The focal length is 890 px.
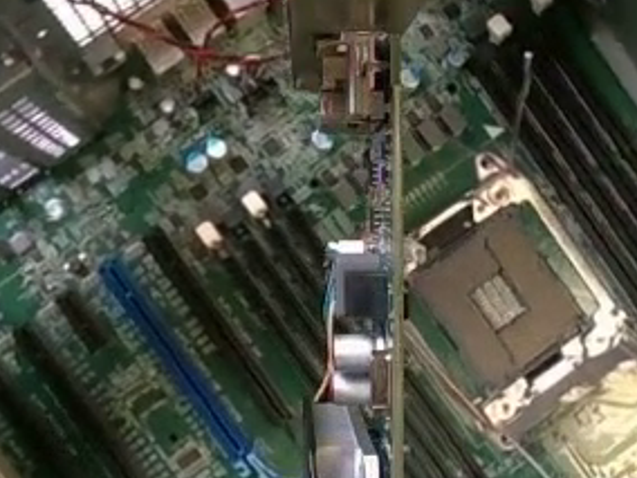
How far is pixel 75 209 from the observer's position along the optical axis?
1.126 ft

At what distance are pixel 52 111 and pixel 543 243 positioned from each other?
19.4 centimetres

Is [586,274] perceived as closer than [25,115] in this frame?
No

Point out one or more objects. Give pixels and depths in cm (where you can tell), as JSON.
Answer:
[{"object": "processor socket", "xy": [508, 292], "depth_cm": 35.1}, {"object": "gpu", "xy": [395, 236]}]

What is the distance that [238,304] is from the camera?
13.58 inches

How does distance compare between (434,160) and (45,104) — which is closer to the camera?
(45,104)

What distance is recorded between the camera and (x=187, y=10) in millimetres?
333

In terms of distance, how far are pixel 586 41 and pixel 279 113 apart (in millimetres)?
126

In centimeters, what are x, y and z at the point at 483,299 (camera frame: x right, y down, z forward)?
(6.4, 2.4, 34.9)

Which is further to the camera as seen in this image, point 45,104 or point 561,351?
point 561,351

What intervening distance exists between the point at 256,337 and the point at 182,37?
0.119m

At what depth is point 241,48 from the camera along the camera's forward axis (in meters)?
0.348

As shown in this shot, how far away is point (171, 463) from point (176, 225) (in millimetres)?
93

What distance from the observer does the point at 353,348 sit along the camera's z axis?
0.503ft

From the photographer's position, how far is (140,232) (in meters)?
0.344

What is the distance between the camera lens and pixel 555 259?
353 mm

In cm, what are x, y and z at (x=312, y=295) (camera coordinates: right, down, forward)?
(-0.2, 2.2, 34.3)

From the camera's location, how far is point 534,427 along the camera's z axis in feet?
1.133
